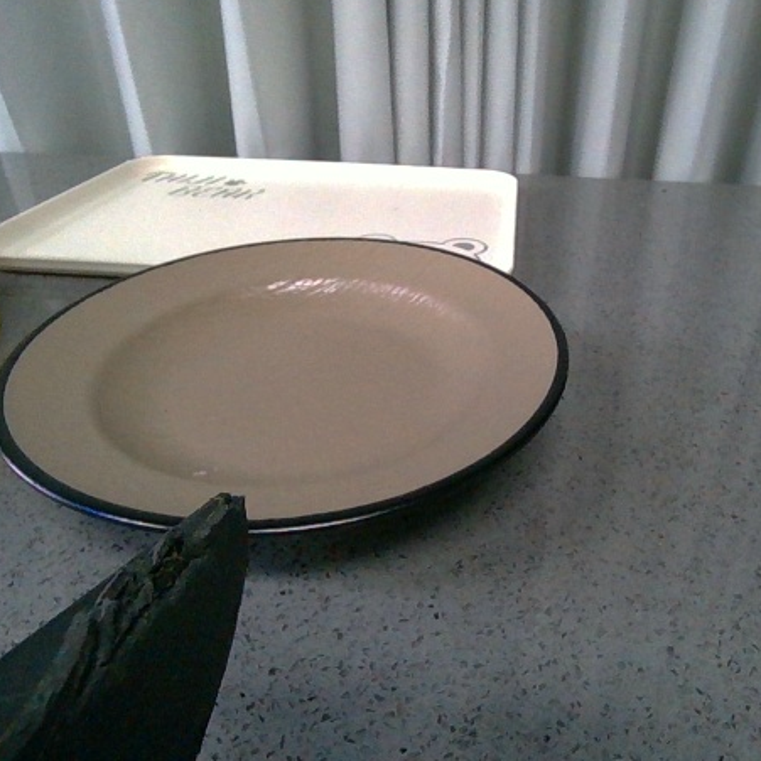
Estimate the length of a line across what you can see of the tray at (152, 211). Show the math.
Physical size: about 39.8 cm
Edge pixels: (17, 215), (515, 213)
Size in pixels = sqrt((515 - 17)^2 + (215 - 213)^2) = 498 px
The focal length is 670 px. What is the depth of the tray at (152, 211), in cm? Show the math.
Distance = focal length * physical size / size in pixels = 670 * 39.8 / 498 = 53.5 cm
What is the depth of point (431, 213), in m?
0.579
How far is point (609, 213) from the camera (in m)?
0.602
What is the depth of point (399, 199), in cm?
61.1
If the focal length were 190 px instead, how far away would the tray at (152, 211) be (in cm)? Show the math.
Distance = focal length * physical size / size in pixels = 190 * 39.8 / 498 = 15.2 cm
